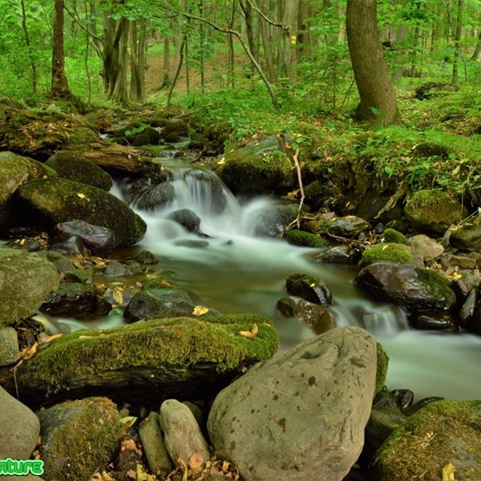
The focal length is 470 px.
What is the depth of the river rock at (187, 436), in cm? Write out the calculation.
Edge pixels: (173, 399), (201, 463)
True span: about 40.3 cm
Apparent span = sqrt((201 - 173)^2 + (463 - 399)^2) = 70 px
Depth = focal length * true span / apparent span = 470 * 40.3 / 70 = 270.6 cm
